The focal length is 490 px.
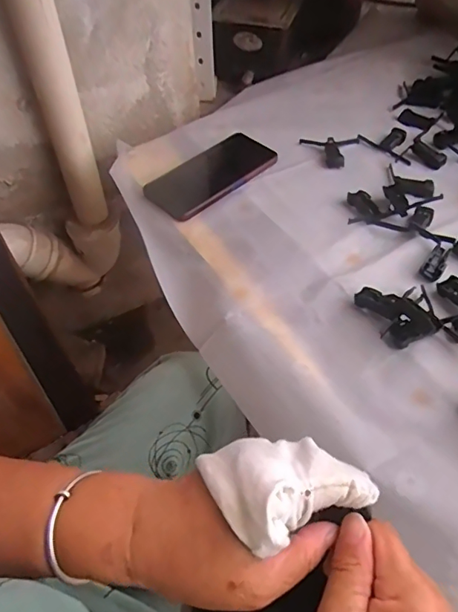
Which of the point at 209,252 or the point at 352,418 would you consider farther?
the point at 209,252

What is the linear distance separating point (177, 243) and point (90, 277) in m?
0.33

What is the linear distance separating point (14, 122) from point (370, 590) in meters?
0.66

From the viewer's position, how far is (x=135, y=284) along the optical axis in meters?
0.98

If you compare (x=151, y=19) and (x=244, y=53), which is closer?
(x=151, y=19)

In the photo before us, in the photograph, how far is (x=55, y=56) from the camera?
0.56 m

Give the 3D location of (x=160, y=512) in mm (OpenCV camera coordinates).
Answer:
(-36, 108, 259)

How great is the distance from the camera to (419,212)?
538 millimetres

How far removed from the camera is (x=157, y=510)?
26.1cm

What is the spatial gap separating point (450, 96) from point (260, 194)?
1.066 feet

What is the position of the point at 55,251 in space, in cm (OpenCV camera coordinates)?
(-26.7, -8.4, 75.4)

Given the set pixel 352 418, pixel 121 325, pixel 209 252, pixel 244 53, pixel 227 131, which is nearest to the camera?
pixel 352 418

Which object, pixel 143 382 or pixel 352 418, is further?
pixel 143 382

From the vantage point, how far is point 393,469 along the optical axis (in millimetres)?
355

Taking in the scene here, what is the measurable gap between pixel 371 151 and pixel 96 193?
0.41 m

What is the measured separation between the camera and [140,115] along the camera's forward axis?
71.8 centimetres

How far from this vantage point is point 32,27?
1.736 ft

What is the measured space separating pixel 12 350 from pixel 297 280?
0.49 m

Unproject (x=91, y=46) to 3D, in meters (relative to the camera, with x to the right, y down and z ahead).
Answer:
(-0.174, -0.328, 0.612)

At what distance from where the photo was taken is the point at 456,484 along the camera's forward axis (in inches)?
13.77

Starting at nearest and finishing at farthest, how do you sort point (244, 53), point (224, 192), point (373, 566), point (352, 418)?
point (373, 566) < point (352, 418) < point (224, 192) < point (244, 53)

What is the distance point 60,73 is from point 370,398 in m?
0.51

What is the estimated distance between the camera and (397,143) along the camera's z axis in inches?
24.41
